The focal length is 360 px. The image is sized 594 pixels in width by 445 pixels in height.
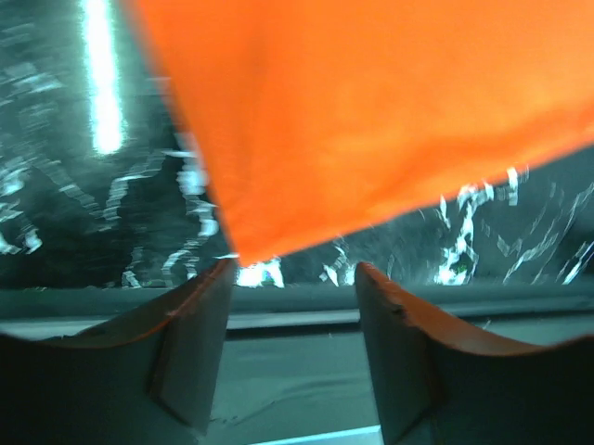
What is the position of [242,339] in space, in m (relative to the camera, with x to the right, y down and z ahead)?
(-0.035, 0.071, 0.225)

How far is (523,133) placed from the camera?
0.186 m

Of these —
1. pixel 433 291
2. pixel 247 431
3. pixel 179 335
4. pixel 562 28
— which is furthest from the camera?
pixel 247 431

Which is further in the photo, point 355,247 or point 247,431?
point 247,431

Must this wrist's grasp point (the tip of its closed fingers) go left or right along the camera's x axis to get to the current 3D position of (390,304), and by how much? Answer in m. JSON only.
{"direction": "right", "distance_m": 0.028}

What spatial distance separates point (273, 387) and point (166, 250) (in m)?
0.134

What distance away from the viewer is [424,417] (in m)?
0.074

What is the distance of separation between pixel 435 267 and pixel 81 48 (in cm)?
21.4

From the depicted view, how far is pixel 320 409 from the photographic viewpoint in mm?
280

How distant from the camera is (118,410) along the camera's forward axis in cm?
6.0

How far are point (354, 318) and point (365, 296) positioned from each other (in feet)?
0.366

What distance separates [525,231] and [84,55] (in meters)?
0.256

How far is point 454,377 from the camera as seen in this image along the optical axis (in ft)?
0.197

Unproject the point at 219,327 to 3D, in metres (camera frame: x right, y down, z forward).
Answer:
(-0.028, 0.036, 0.128)

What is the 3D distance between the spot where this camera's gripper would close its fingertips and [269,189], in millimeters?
43

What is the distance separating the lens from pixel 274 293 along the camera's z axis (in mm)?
211

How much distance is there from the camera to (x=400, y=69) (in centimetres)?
15.6

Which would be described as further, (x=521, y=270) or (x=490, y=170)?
(x=521, y=270)

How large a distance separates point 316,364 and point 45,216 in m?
0.186

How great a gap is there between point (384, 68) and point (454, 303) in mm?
175

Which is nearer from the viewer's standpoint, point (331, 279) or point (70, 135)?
point (70, 135)

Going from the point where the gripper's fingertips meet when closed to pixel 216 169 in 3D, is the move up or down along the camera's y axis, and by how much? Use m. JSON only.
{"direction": "up", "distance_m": 0.044}

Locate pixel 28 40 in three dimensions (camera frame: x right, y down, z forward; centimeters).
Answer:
(-9.2, -6.4, 12.3)

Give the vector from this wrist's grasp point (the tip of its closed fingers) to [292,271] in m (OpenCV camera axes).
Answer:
(-0.001, 0.006, 0.055)

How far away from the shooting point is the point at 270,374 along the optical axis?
246 millimetres

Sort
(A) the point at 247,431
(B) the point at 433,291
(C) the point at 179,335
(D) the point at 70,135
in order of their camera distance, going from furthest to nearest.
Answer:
(A) the point at 247,431
(B) the point at 433,291
(D) the point at 70,135
(C) the point at 179,335

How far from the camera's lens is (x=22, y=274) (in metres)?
0.167
